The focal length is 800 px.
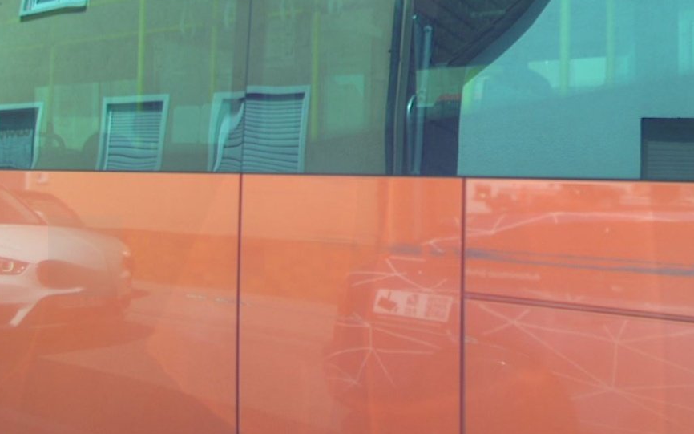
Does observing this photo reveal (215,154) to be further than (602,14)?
Yes

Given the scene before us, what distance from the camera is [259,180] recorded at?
2448mm

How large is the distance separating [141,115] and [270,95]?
0.53 meters

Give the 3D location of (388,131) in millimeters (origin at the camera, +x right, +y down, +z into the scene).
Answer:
(112, -228, 2212)

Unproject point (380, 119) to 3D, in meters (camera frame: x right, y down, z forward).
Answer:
(0.09, -0.27, 2.26)

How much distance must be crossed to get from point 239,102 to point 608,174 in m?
1.14

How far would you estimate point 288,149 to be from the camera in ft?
7.82

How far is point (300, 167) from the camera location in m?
2.36

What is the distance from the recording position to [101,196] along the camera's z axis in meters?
2.85

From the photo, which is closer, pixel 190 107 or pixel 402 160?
pixel 402 160

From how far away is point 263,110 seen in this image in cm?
247

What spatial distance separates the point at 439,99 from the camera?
214 centimetres

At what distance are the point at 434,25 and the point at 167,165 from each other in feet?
3.41

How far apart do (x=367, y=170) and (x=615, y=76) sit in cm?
68

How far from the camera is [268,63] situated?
2472 millimetres

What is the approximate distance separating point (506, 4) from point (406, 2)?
0.33 m

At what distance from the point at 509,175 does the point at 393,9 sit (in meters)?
0.55

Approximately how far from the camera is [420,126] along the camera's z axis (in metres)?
2.21

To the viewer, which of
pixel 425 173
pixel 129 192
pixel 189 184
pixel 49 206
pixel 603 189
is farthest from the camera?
pixel 49 206

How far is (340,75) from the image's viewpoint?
2372 mm

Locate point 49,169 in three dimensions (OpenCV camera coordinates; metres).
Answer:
(-1.14, -0.17, 2.98)

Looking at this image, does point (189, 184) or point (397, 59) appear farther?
point (189, 184)

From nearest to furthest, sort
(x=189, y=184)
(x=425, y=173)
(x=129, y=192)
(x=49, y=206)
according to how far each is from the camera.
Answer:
(x=425, y=173)
(x=189, y=184)
(x=129, y=192)
(x=49, y=206)
